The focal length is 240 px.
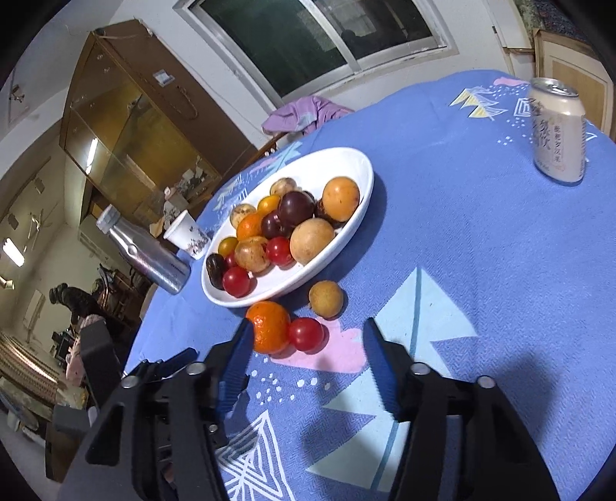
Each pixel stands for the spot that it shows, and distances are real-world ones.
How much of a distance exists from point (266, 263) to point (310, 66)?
1.404 meters

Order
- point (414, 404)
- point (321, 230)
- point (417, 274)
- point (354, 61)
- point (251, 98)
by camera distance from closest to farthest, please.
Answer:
point (414, 404) < point (417, 274) < point (321, 230) < point (354, 61) < point (251, 98)

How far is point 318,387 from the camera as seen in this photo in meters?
0.157

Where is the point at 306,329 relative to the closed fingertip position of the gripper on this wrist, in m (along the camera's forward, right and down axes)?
(0.040, -0.003, 0.012)

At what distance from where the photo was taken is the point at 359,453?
0.362 ft

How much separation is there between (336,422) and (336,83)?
1462mm

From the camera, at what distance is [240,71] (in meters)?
1.036

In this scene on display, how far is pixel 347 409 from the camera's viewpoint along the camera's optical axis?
13.6cm

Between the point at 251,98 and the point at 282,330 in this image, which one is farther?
the point at 251,98

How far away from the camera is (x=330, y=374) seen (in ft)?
0.523

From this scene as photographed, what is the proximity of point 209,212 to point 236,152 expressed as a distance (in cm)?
87.0

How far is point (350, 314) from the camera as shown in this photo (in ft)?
0.594

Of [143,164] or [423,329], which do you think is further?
[143,164]

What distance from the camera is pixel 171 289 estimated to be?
16.04 inches

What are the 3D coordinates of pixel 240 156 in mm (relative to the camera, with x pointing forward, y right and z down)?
(1274, -411, -632)

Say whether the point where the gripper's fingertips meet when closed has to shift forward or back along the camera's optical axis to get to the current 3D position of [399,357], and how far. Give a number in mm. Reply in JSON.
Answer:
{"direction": "back", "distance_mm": 47}

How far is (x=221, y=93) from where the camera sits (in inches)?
43.61

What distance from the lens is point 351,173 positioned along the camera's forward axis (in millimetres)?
269

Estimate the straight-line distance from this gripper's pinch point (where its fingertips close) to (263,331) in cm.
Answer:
5.8

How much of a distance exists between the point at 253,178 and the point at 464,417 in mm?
568

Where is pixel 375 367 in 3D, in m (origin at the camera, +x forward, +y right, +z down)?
(0.092, 0.028, 0.045)

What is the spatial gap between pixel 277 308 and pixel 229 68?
1.471 metres

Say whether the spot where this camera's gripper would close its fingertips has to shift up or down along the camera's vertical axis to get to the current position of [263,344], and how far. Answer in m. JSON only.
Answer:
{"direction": "down", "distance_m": 0.026}

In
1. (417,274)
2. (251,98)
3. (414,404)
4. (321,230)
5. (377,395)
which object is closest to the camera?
(414,404)

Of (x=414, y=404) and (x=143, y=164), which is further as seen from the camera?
(x=143, y=164)

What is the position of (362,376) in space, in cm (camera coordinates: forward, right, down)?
(14.5, 3.6, 7.7)

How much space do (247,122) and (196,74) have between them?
0.501 meters
